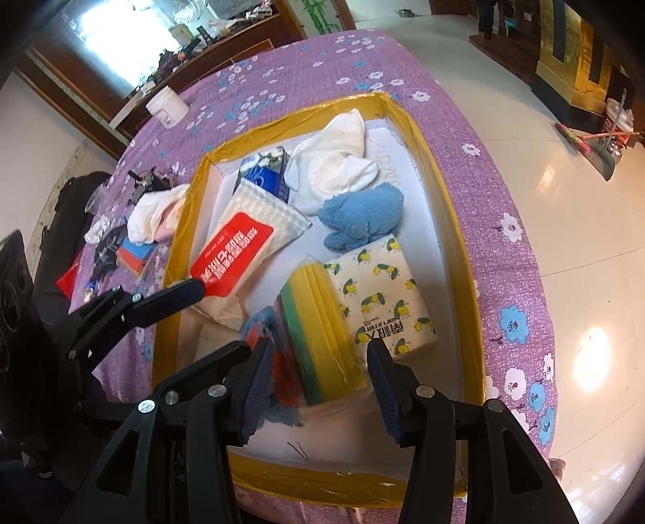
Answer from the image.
Q: To put the tray at <453, 229> dead centre, is aiming the camera a bit more to the right the correct fix?
A: yes
Q: Is the right half of the image free of the part of the tray at <453, 229>?
A: no
